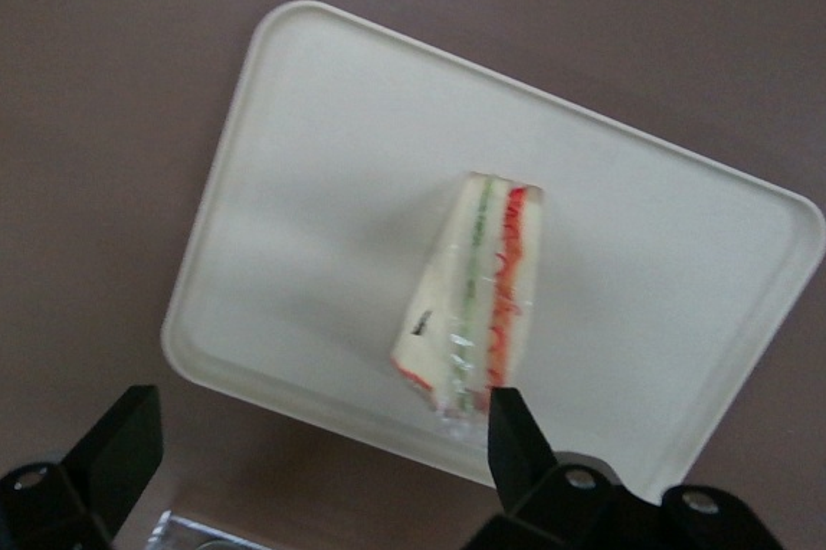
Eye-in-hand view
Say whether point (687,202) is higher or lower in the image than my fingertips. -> Higher.
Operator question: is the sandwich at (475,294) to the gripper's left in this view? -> No.
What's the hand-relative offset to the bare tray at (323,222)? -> 0.018 metres to the left, then 0.013 metres up, then 0.207 metres forward.
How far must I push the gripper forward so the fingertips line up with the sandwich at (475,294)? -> 0.152 metres.
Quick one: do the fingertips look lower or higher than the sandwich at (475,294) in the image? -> Lower.
